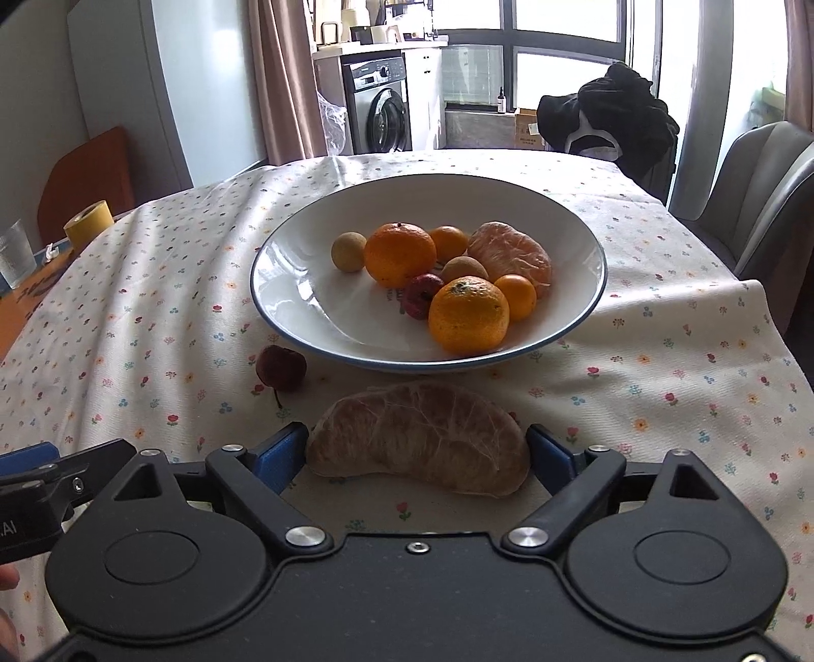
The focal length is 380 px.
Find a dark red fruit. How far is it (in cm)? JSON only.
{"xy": [419, 293], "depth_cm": 19.9}
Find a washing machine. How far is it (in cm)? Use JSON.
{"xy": [374, 83], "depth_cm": 149.6}
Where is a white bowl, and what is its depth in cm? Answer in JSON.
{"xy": [335, 313], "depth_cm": 22.0}
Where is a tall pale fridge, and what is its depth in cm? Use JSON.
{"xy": [168, 70], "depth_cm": 61.6}
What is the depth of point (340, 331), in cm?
20.8
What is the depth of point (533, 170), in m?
0.40
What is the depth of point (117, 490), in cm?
6.0
